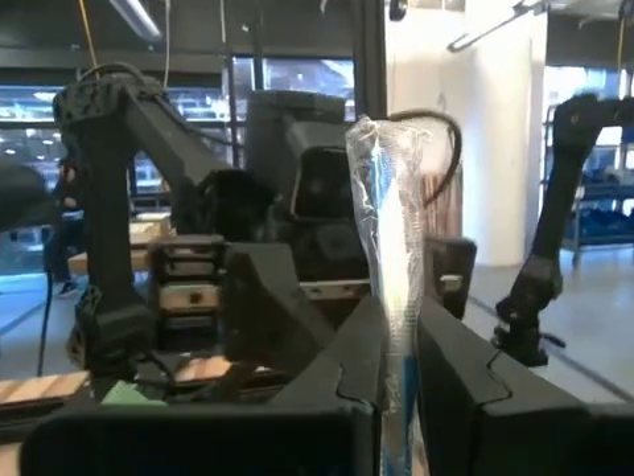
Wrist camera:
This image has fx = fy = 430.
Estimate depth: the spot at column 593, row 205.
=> About 4.30 meters
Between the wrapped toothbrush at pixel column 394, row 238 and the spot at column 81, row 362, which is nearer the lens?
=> The wrapped toothbrush at pixel column 394, row 238
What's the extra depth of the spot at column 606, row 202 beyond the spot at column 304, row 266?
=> About 4.11 meters
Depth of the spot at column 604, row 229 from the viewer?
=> About 4.34 meters
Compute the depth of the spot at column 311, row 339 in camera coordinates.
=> About 0.17 meters
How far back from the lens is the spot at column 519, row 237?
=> About 4.11 meters
